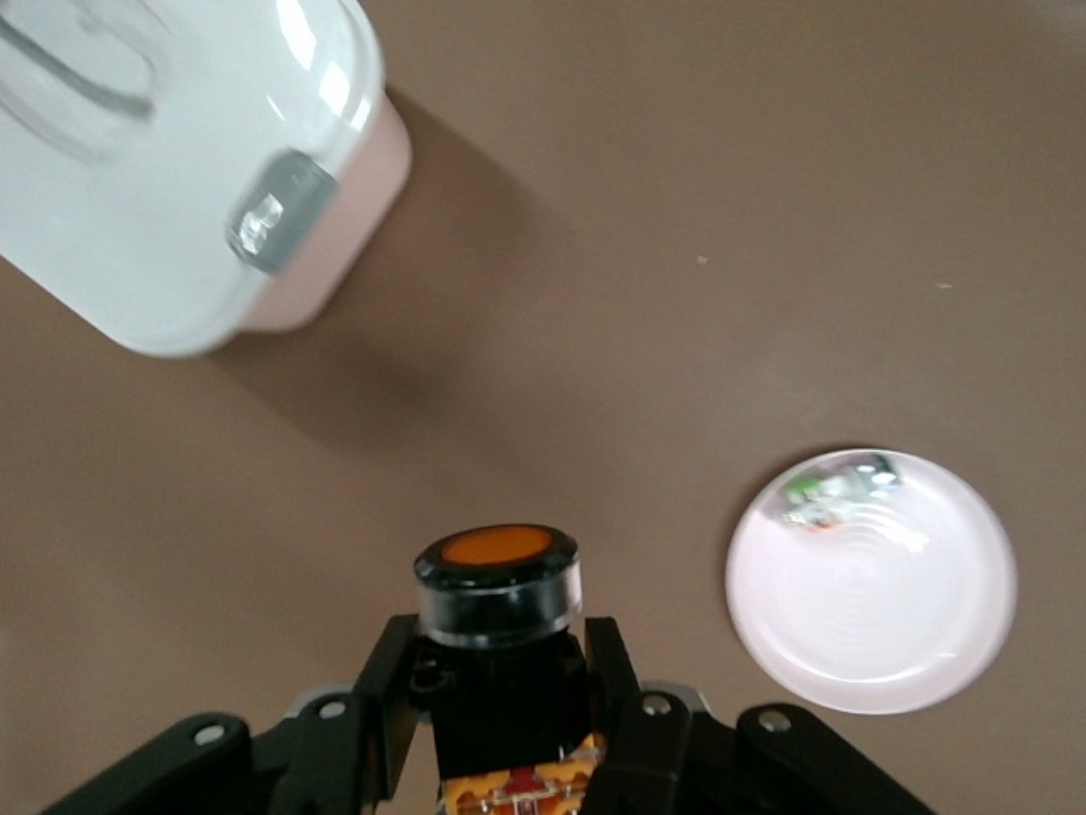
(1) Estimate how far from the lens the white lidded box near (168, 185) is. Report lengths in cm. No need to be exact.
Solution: 36 centimetres or so.
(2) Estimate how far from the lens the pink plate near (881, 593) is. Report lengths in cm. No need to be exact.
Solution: 46 centimetres or so.
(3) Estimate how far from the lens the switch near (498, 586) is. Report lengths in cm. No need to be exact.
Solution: 13 centimetres or so.
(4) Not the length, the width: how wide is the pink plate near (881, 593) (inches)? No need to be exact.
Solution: I'd estimate 8 inches.
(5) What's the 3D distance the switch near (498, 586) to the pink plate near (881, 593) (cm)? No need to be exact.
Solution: Best guess: 43 centimetres.
